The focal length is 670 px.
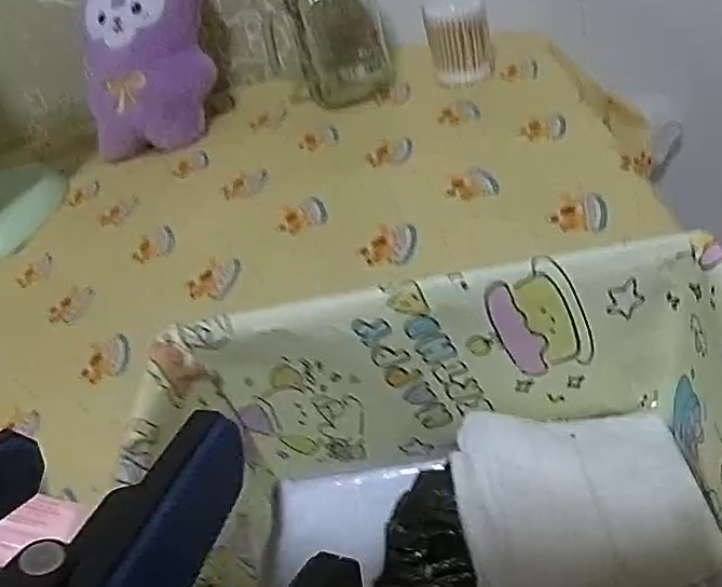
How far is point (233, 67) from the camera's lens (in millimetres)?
670

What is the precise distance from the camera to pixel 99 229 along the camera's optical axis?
51.9 cm

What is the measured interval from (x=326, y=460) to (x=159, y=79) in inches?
17.02

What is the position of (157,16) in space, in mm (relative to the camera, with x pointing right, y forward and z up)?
(-193, 546, 241)

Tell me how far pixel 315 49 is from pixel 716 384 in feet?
1.508

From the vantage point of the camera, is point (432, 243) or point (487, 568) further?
point (432, 243)

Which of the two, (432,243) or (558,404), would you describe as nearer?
(558,404)

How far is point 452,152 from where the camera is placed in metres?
0.469

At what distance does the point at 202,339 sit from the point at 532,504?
0.120m

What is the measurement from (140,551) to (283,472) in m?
0.187

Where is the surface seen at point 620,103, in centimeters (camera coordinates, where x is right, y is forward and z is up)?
(28.7, 68.4, 21.4)

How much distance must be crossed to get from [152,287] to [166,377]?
0.233 metres

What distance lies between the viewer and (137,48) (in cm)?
55.0

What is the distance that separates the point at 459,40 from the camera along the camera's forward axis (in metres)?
0.536

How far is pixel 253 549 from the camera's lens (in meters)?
0.235

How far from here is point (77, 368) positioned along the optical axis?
1.275 ft

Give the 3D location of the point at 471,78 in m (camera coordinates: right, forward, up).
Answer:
(0.094, 0.560, 0.190)

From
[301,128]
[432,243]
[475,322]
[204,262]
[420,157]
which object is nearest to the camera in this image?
[475,322]

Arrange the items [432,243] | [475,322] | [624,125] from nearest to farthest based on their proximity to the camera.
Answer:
1. [475,322]
2. [432,243]
3. [624,125]

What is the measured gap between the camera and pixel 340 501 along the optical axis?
25.8cm

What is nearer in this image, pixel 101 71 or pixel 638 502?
pixel 638 502

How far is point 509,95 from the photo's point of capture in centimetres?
52.1

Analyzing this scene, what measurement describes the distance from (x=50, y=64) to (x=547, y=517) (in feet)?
2.274
